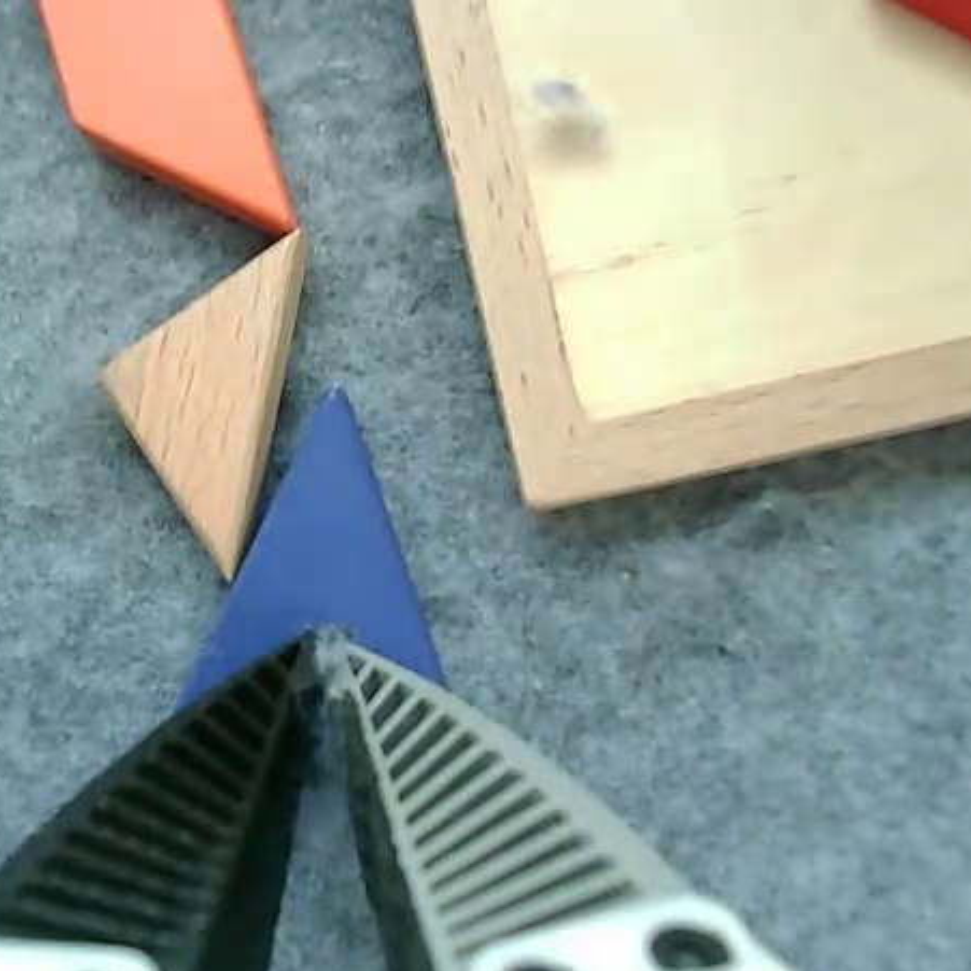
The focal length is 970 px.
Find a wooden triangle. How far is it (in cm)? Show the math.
Pixel: (194, 388)
Edges: (104, 370), (277, 407)
Span in pixels = √((277 − 104)² + (407 − 370)²) = 177 px
Actual span ≈ 2.4 cm
Distance from the camera = focal length × actual span / span in pixels = 970 × 2.4 / 177 = 13.2 cm
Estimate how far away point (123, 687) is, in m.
0.14
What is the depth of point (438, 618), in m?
0.14
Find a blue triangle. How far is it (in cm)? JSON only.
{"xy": [324, 565], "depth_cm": 12.8}
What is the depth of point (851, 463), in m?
0.13
